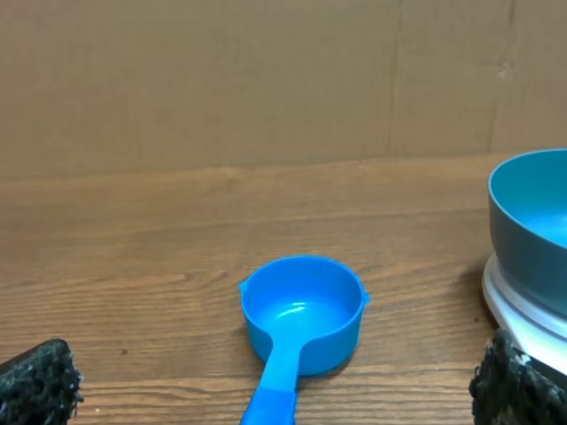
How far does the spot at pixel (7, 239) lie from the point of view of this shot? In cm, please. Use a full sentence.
The distance between the lens and the spot at pixel (7, 239) is 47.8 centimetres.
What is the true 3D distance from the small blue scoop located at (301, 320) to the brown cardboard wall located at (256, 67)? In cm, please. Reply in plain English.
Straight-line distance, the small blue scoop located at (301, 320) to the brown cardboard wall located at (256, 67): 35.9 centimetres.
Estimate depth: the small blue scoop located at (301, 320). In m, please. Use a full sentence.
The depth of the small blue scoop located at (301, 320) is 0.330 metres.
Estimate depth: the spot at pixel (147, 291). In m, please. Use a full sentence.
The range from the camera to the spot at pixel (147, 291) is 0.383 metres.
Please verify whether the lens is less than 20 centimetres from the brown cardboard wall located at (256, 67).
nope
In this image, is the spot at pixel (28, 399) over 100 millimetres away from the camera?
nope
